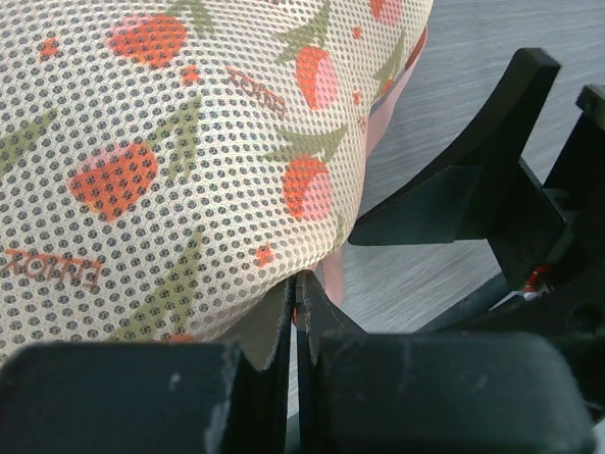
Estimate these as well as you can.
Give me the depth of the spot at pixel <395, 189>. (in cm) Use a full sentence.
In this image, the depth of the spot at pixel <395, 189> is roughly 28.4 centimetres.
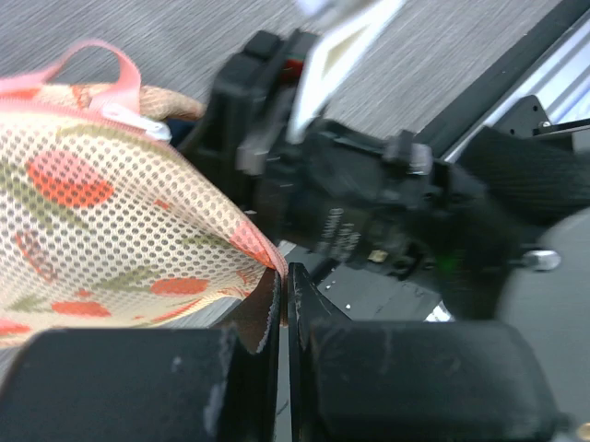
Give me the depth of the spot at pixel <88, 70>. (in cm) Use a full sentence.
In this image, the depth of the spot at pixel <88, 70> is roughly 24.9 centimetres.
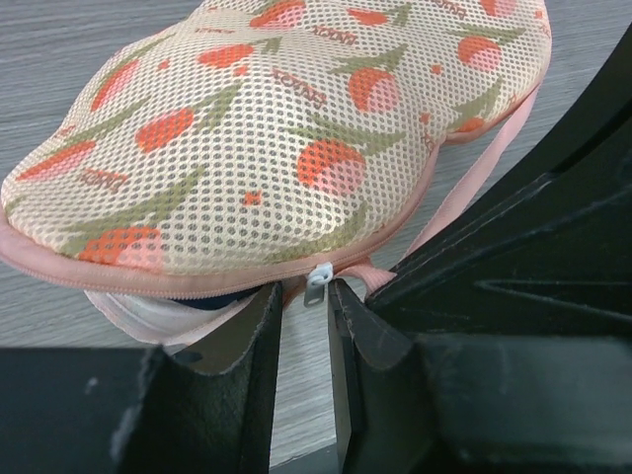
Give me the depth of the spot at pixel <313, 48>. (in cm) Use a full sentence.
In this image, the depth of the spot at pixel <313, 48> is roughly 15.7 centimetres.
